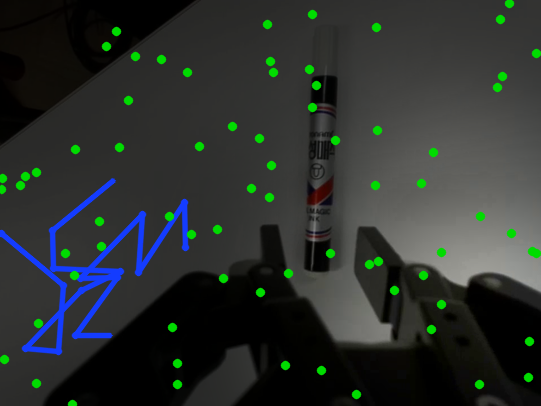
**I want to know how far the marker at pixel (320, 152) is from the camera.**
24.8 cm

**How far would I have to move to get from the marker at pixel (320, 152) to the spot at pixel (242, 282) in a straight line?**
13.7 cm

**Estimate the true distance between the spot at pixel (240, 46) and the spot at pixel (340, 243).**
13.7 cm

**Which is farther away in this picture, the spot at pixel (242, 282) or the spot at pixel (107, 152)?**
the spot at pixel (107, 152)

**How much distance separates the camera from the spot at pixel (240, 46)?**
25.8 cm

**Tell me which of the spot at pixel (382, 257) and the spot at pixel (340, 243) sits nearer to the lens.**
the spot at pixel (382, 257)

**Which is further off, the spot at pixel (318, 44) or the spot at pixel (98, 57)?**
the spot at pixel (98, 57)

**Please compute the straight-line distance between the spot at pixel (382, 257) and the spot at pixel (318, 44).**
15.3 cm

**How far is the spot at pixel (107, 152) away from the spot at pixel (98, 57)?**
87.5 cm

